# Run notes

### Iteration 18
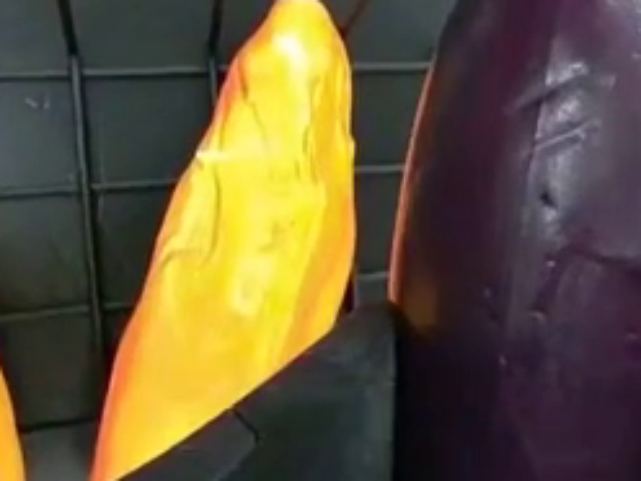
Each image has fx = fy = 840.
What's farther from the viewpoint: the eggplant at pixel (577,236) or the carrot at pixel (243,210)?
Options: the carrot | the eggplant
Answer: the carrot
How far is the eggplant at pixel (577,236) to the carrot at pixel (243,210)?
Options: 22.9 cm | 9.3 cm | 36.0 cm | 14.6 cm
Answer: 9.3 cm
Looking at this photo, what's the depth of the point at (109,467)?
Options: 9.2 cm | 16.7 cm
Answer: 16.7 cm
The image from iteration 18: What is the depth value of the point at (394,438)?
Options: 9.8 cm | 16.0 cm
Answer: 9.8 cm

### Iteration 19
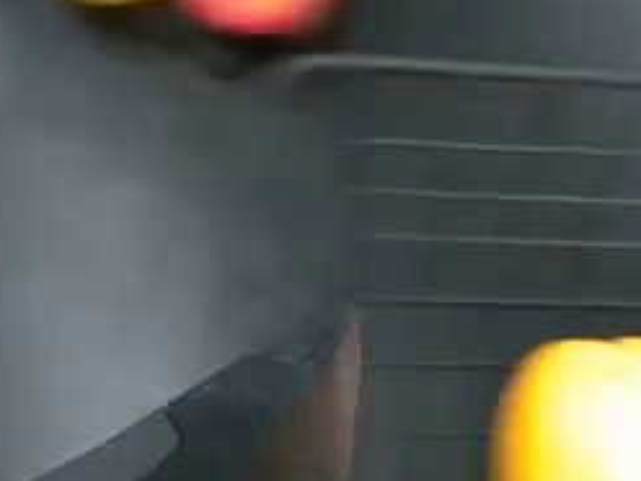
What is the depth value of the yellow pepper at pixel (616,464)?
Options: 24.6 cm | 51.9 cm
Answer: 24.6 cm

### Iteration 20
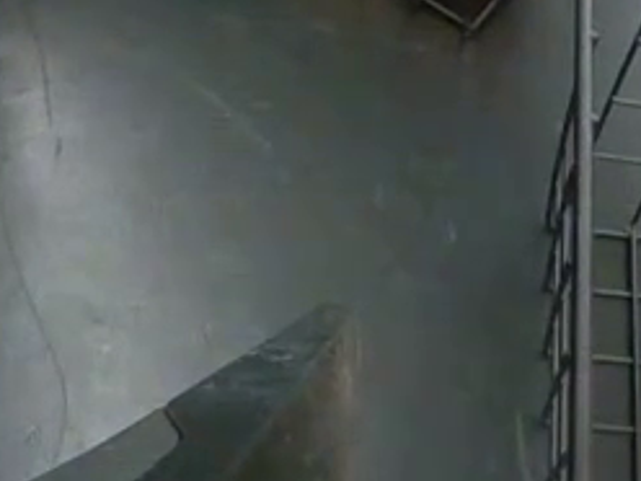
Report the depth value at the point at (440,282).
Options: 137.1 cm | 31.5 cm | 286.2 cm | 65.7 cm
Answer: 31.5 cm
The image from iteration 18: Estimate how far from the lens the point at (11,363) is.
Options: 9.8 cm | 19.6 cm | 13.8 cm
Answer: 19.6 cm
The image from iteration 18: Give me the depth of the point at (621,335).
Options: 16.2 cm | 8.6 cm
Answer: 8.6 cm
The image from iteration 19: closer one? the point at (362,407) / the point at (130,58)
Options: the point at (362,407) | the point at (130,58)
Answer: the point at (362,407)
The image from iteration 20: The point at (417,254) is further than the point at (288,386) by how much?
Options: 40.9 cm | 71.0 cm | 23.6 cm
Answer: 23.6 cm
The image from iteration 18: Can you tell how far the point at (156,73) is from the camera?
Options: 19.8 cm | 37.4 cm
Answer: 19.8 cm
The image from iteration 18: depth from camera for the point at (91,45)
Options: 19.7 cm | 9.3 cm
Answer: 19.7 cm
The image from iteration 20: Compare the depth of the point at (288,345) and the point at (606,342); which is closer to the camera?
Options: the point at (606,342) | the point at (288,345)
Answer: the point at (288,345)
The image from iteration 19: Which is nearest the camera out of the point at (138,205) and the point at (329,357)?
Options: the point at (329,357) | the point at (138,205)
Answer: the point at (329,357)
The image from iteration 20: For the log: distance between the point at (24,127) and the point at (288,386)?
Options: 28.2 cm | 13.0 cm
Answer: 28.2 cm
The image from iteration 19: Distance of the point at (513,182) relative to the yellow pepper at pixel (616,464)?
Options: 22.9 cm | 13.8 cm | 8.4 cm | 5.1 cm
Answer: 13.8 cm
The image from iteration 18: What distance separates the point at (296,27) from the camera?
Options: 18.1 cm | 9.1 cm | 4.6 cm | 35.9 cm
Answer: 18.1 cm
